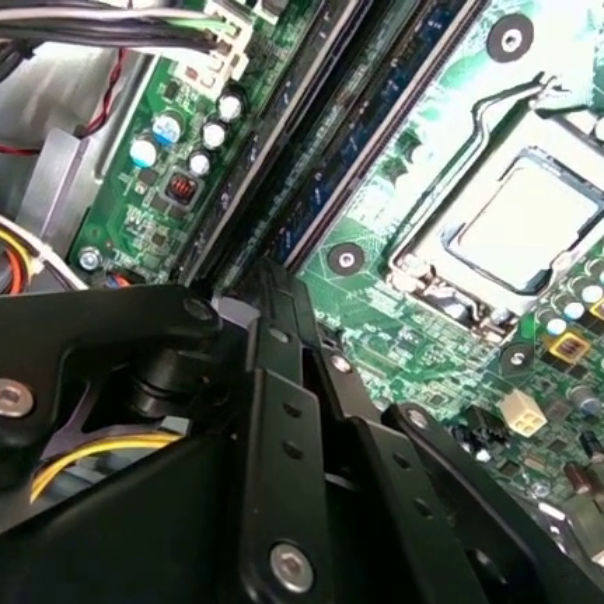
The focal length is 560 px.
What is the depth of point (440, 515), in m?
0.09
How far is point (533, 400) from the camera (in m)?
0.21
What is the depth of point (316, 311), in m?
0.20
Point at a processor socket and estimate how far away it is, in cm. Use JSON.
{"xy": [537, 192], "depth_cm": 16.4}
